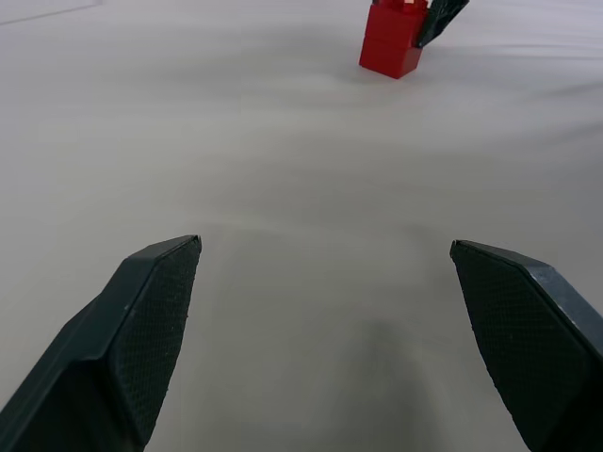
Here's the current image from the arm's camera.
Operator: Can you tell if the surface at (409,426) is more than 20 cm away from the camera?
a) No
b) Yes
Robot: a
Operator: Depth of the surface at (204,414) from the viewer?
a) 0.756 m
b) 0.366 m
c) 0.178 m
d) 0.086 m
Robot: d
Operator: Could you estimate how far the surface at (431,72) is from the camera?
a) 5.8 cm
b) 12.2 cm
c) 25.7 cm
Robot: c
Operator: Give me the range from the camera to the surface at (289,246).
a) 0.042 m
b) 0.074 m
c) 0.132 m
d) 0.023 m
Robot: c
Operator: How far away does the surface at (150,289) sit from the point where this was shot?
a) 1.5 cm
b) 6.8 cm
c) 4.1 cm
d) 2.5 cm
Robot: b
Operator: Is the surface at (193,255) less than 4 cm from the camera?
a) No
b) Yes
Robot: a
